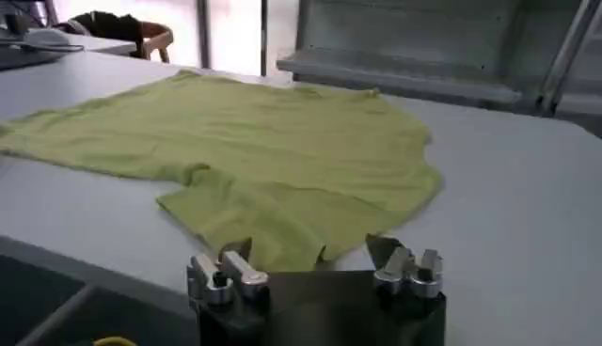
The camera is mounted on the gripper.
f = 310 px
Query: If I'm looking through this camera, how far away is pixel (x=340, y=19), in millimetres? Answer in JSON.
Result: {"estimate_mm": 1459}
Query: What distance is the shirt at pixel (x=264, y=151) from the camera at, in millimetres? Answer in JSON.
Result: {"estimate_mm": 381}
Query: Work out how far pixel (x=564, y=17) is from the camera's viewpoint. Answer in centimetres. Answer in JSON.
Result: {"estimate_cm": 120.9}
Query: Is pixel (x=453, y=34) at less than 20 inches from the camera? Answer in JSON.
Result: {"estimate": false}
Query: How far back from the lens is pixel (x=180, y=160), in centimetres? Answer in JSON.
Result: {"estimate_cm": 34.7}
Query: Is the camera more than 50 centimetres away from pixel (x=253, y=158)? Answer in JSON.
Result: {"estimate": false}
